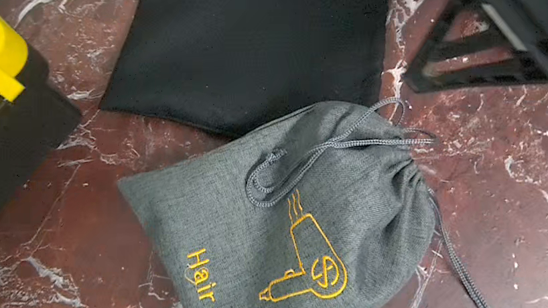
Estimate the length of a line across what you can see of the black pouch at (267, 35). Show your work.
Physical size ≈ 24.3 cm
Edges: (135, 15), (383, 53)
Size in the image = √((383 − 135)² + (53 − 15)²) = 251 px
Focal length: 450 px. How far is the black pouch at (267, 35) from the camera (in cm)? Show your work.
Depth = focal length × physical size / size in the image = 450 × 24.3 / 251 = 43.6 cm
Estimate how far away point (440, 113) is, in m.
0.403
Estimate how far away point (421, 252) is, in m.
0.313
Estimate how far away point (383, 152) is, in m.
0.311
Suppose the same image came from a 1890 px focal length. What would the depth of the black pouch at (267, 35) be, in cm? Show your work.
Depth = focal length × physical size / size in the image = 1890 × 24.3 / 251 = 183.0 cm
